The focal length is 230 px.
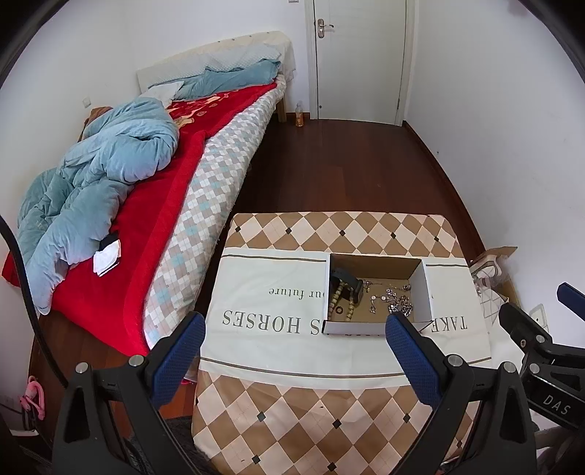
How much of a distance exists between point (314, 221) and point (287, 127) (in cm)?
169.4

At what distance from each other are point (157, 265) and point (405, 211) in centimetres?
120.4

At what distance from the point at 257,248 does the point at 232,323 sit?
0.172 meters

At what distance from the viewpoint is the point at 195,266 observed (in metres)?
0.481

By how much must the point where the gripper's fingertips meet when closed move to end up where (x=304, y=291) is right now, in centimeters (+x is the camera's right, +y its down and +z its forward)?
(2.0, 4.7, 28.5)

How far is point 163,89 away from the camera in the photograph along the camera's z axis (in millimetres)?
1413

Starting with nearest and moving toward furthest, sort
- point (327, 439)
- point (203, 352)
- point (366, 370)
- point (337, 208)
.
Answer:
point (327, 439), point (366, 370), point (203, 352), point (337, 208)

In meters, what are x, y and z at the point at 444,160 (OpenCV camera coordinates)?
(1.055, -0.612, 1.226)

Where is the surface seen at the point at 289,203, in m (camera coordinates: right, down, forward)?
(-0.028, -0.245, 1.218)

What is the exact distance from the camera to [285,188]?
1.296 meters

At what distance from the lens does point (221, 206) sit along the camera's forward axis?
23.48 inches

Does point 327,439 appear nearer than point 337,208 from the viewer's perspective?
Yes

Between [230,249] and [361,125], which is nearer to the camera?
[230,249]

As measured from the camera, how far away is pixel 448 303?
14.60 inches

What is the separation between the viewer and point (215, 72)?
4.643 ft

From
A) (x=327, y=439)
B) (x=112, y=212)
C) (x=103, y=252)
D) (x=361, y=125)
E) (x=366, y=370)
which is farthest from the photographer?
(x=361, y=125)

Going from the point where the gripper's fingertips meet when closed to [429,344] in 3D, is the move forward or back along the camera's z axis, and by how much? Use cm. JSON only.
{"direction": "back", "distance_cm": 5.5}

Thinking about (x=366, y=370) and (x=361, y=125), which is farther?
(x=361, y=125)

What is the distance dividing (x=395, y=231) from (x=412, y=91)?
1.934 metres

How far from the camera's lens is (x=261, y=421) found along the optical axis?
276mm

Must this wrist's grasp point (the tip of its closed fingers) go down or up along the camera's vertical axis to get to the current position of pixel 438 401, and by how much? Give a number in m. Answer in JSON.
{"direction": "down", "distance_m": 0.019}

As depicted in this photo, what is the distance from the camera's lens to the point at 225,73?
1.377 meters

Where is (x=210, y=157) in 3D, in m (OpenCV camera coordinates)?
(-0.286, -0.307, 0.683)

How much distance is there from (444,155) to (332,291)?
1485mm

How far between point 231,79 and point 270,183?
3.156ft

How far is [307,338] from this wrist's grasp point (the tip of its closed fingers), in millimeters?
261

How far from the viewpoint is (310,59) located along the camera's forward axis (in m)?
1.443
